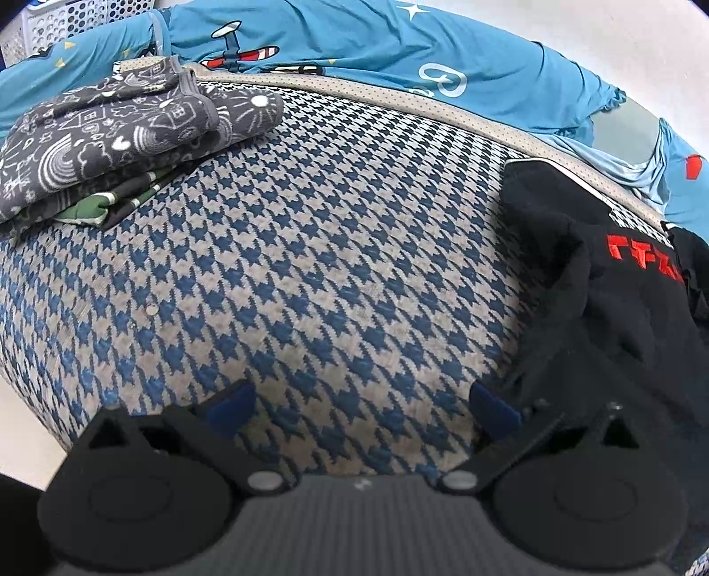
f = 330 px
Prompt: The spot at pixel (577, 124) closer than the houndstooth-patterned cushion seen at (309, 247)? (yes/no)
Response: no

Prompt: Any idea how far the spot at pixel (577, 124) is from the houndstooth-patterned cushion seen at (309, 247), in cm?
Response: 44.8

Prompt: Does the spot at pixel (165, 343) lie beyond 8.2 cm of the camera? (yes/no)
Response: yes

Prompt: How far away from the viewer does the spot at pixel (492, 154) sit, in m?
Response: 0.368

